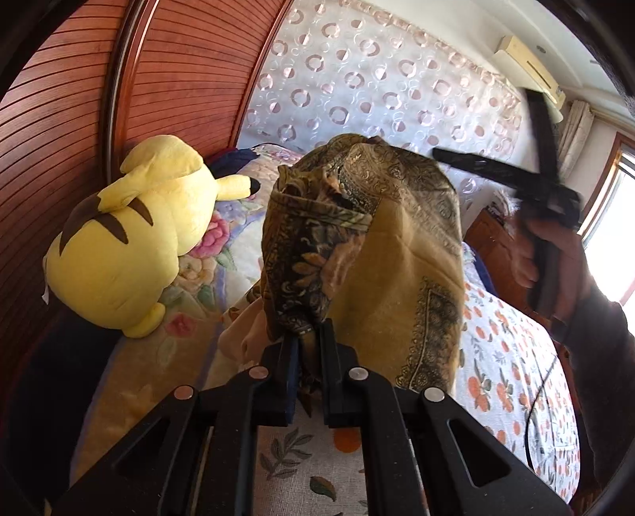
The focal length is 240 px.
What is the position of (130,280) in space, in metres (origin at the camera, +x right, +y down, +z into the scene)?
(-0.226, 0.017, 0.246)

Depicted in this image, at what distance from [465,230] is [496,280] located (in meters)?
0.659

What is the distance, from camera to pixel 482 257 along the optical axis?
172.8 centimetres

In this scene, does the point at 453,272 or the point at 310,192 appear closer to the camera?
the point at 310,192

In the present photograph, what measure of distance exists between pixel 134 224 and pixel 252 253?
295 millimetres

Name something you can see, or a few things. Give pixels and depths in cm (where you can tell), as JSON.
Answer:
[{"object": "floral quilted bedspread", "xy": [191, 286], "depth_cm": 40.2}, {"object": "reddish ribbed wooden wardrobe doors", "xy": [76, 131]}, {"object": "black-tipped ear", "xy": [233, 188], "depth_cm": 49.7}]

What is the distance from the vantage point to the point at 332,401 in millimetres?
68

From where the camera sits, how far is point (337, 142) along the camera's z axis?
10.17 inches

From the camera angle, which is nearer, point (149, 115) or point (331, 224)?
point (331, 224)

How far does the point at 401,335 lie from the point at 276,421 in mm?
84

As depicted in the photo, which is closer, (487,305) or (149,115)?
(487,305)

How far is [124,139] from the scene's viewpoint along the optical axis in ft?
1.060

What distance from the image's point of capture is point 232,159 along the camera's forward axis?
76.2 cm

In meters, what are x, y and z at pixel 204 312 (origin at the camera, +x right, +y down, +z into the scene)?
(-0.181, 0.079, 0.385)

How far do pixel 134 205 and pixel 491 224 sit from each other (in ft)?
7.686

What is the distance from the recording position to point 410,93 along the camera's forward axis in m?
1.370

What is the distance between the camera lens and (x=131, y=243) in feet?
0.792

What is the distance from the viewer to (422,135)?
5.140 ft
